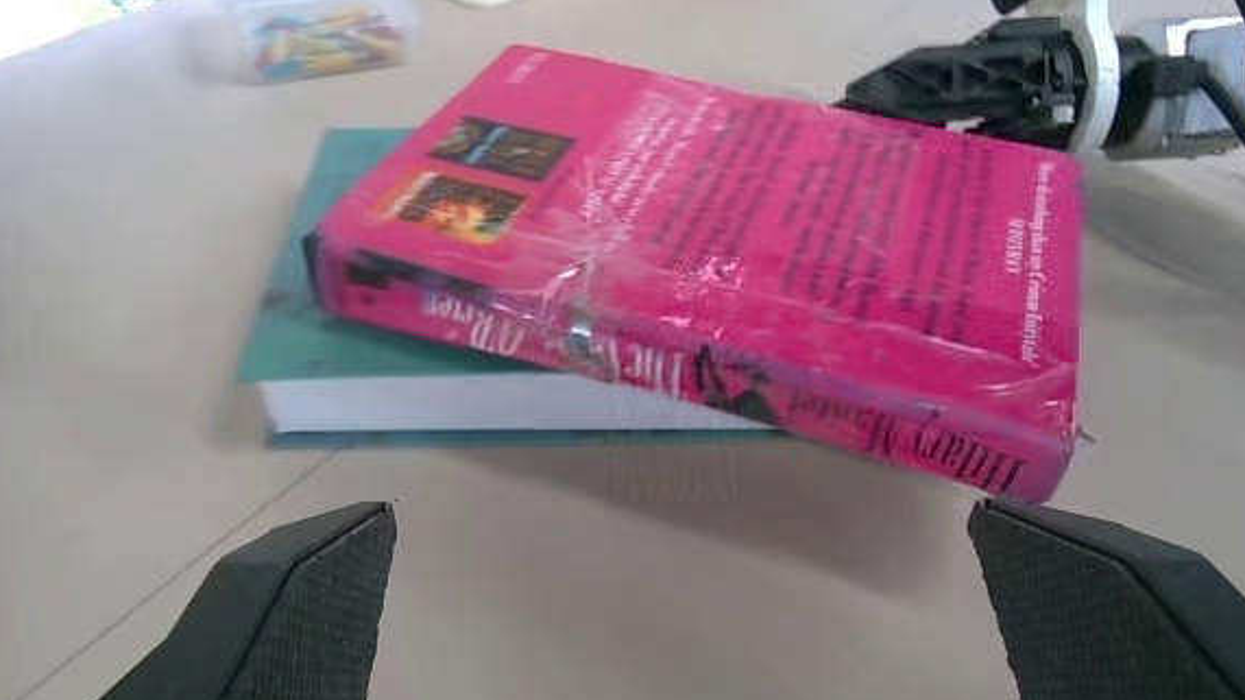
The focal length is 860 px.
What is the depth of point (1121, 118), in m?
0.350
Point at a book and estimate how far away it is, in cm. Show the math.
Position in the image: (849, 280)
Edges: (393, 152), (1075, 336)
Size in the image = sqrt((1075 - 393)^2 + (336 - 152)^2) = 706 px
Physical size ≈ 22.4 cm
Depth = focal length * physical size / size in the image = 860 * 22.4 / 706 = 27.3 cm
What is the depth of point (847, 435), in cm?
23.1
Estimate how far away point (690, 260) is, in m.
0.256
